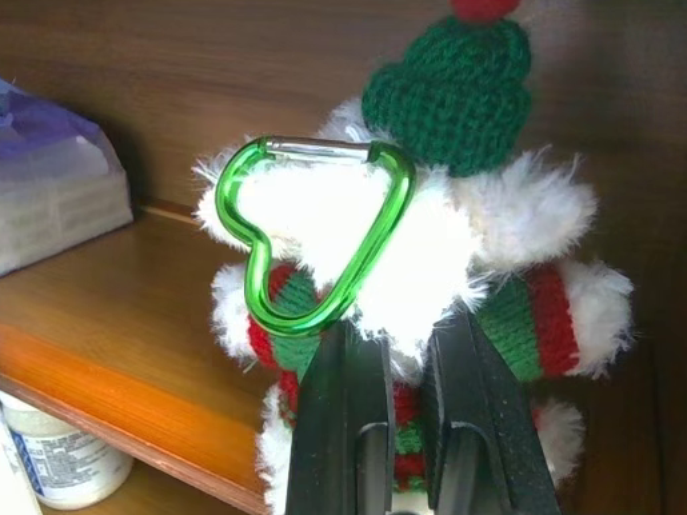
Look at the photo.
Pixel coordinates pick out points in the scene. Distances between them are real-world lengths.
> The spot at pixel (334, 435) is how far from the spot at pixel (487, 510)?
22 millimeters
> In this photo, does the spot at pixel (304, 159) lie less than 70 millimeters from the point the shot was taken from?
no
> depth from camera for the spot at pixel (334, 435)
70 millimeters
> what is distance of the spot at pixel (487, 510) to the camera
66 millimeters
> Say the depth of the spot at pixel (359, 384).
77 millimeters
